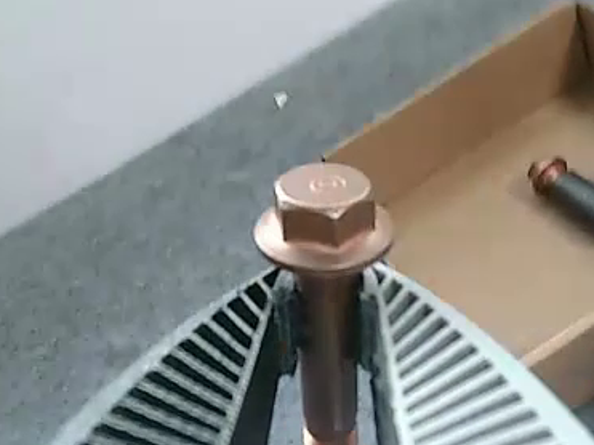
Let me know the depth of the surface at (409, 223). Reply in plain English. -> The surface at (409, 223) is at a depth of 37.2 centimeters.
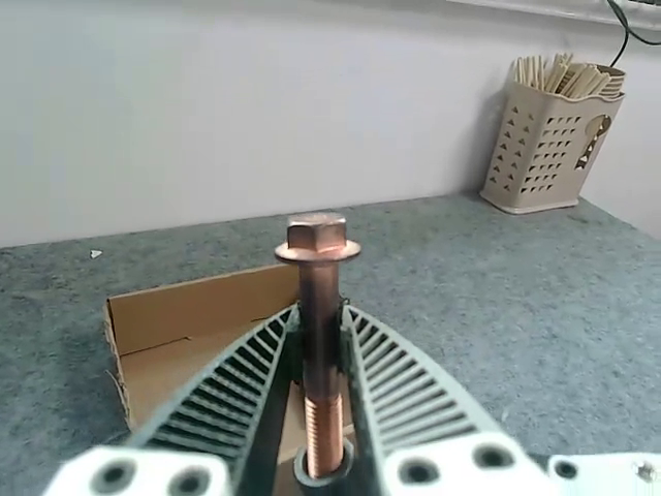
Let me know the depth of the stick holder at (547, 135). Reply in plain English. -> The stick holder at (547, 135) is at a depth of 57.7 centimeters.
